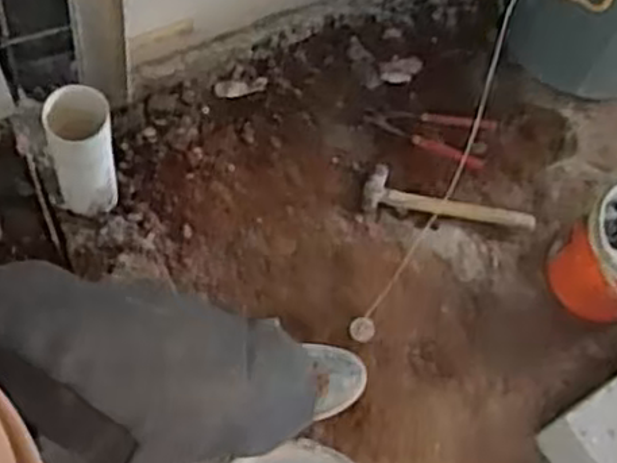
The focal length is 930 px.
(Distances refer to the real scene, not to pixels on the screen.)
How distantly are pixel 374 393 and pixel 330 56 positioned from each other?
623mm

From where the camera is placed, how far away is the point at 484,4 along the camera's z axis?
1.764m

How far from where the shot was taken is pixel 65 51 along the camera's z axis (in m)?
1.504

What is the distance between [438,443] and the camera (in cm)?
138.3

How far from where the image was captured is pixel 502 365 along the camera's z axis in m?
1.444

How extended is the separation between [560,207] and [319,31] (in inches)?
20.13

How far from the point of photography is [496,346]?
146.3cm

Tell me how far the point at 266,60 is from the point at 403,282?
46.9 centimetres

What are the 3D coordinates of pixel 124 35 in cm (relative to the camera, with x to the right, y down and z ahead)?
(-28.4, -30.2, 142.2)

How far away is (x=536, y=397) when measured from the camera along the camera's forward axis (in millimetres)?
1424

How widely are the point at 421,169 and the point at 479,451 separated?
0.483m

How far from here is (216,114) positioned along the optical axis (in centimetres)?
160.6

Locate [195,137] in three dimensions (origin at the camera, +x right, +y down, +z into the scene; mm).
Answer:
(-194, -160, 1571)

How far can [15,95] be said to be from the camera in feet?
4.913

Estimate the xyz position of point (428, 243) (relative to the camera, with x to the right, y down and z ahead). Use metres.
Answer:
(0.188, 0.021, 1.541)

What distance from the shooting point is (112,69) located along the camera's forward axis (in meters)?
1.513

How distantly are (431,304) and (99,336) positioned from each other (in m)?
0.945

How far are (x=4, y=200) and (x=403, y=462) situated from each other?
2.584 feet
